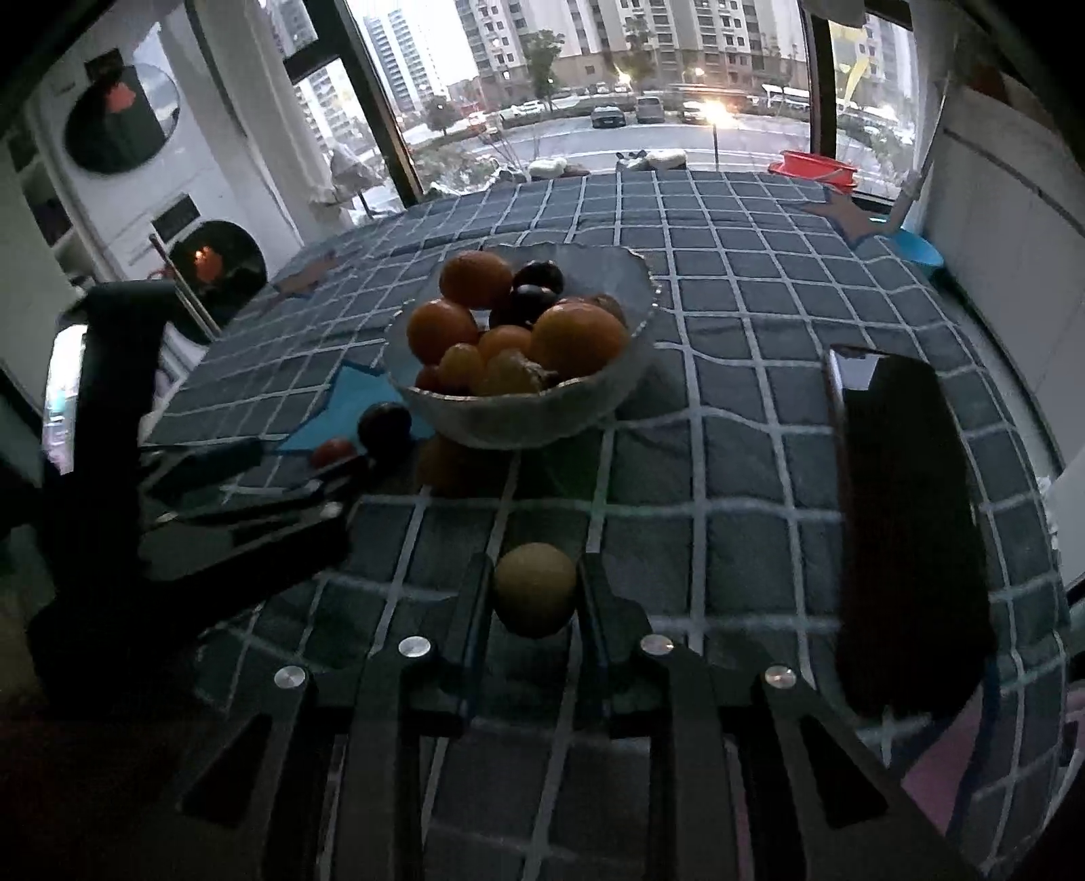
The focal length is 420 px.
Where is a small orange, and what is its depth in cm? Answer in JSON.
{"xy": [439, 325], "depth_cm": 17.8}
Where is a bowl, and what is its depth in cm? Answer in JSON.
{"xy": [506, 420], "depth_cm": 14.7}
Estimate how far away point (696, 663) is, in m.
0.07
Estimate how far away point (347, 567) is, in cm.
16.9
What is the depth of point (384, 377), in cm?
24.6
